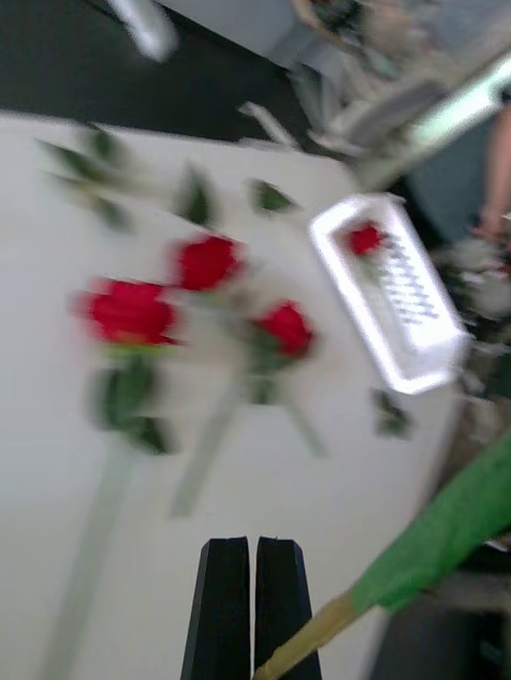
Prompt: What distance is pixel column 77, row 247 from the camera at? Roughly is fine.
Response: About 0.42 metres.

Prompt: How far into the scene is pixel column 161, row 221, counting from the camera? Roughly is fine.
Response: Roughly 0.52 metres from the viewpoint.

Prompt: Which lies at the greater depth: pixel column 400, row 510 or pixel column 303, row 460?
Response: Pixel column 400, row 510 is further.

